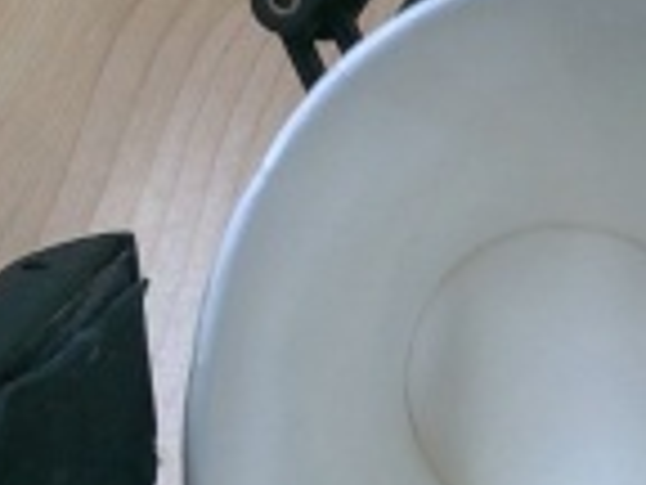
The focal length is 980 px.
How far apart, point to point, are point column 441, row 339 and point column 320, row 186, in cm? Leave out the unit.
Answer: 2.2
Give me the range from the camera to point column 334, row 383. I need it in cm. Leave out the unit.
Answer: 9.8
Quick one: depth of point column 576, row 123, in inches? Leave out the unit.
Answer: 3.6
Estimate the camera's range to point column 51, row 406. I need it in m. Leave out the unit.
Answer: 0.085
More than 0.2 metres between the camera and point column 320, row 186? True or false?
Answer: False.
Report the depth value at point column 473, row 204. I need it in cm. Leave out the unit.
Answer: 9.8
